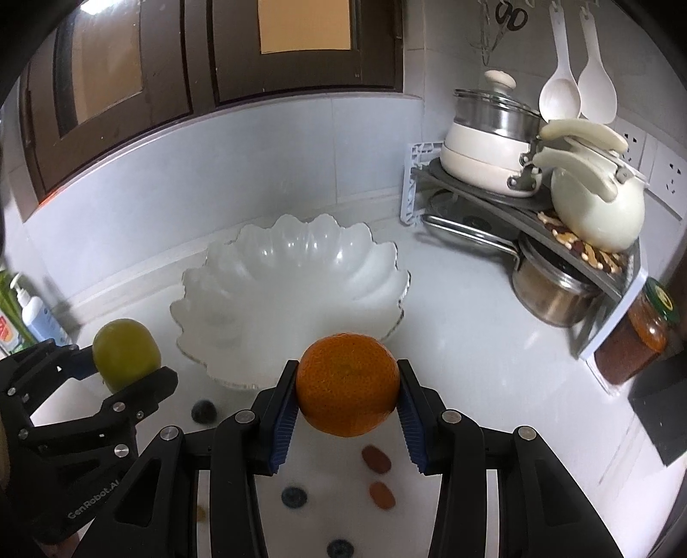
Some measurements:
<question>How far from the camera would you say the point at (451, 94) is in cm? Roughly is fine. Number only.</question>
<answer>39</answer>
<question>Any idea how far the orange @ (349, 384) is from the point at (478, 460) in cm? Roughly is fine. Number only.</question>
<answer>5</answer>
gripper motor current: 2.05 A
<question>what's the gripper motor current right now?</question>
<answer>the gripper motor current is 2.05 A.</answer>
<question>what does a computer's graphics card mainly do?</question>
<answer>it mainly handles drawing the images that show up on the screen.</answer>
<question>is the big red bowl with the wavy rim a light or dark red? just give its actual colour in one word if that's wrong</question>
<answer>white</answer>
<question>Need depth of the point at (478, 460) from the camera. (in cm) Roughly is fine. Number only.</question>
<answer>5</answer>
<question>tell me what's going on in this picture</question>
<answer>a black gripper is holding an orange in front of a bowl with a wavy rim on a kitchen counter, and another gripper on the left holds a greenish-yellow fruit. a few nuts and small dark round things are scattered on the counter. on the right there's a corner rack with pots, and two spoon-like utensils hang above it.</answer>
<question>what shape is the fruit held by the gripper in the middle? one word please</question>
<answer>round</answer>
